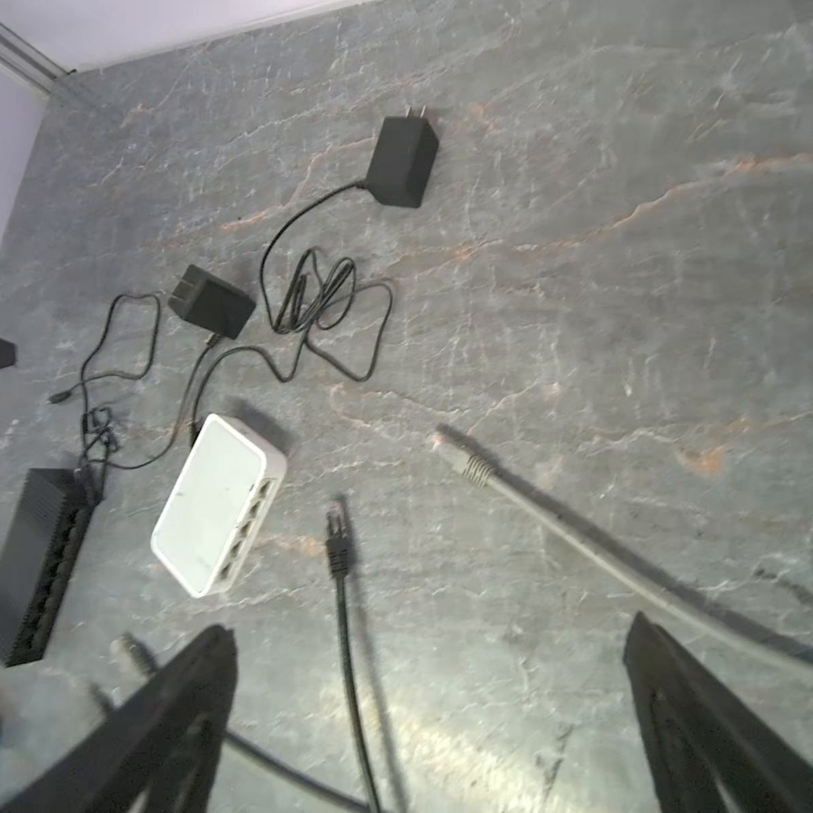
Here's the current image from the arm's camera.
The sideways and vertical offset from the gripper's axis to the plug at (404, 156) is 14mm to the left and 81mm up.
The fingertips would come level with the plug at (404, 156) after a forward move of 275mm.
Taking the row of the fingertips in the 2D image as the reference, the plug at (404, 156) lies above it.
